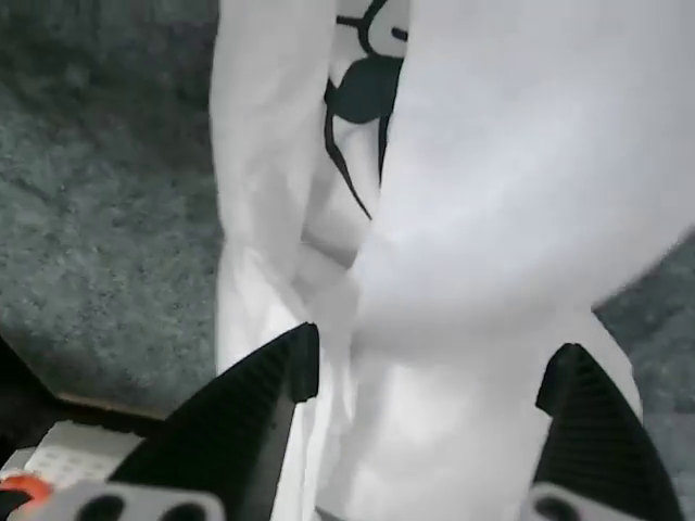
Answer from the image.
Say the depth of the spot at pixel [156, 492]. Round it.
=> 7 cm.
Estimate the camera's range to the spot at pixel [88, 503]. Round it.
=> 7 cm.
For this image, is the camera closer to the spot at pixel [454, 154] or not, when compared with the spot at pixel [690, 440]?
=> Yes.
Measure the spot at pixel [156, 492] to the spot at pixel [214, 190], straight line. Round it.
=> 11 cm.
